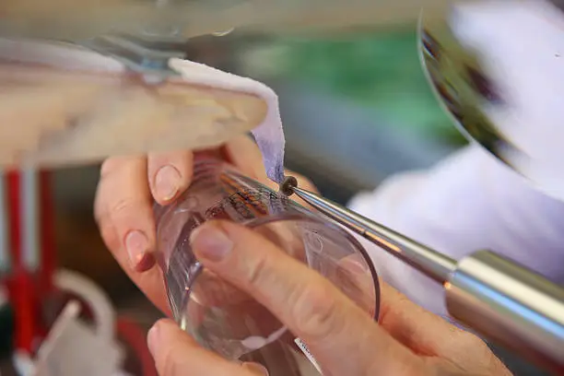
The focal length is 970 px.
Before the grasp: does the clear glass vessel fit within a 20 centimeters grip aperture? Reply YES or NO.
YES
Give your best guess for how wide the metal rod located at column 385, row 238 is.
0.6 centimeters
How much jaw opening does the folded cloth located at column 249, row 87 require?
1.6 centimeters
